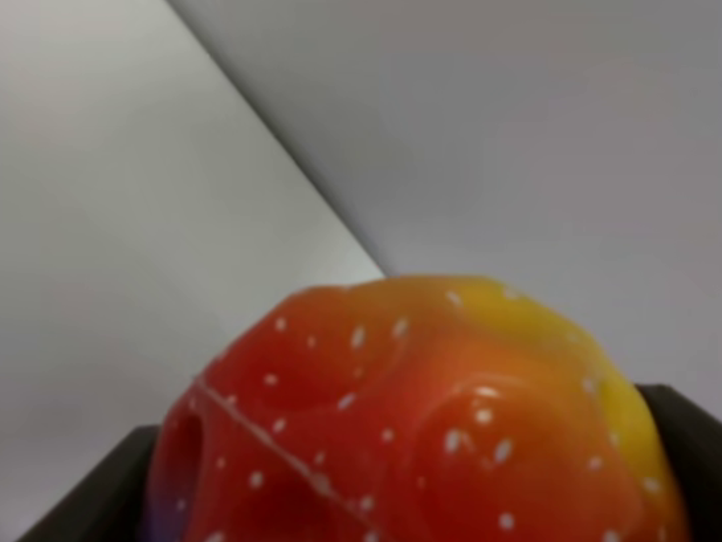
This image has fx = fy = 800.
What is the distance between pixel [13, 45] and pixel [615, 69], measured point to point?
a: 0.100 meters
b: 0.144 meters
b
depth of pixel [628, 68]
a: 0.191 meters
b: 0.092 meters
a
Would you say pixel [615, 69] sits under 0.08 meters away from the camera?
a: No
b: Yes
a
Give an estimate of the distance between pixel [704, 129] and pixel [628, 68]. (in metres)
0.023 meters.
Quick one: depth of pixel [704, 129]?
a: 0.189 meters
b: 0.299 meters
a
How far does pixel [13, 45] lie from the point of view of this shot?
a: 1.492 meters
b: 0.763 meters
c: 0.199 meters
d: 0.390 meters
c
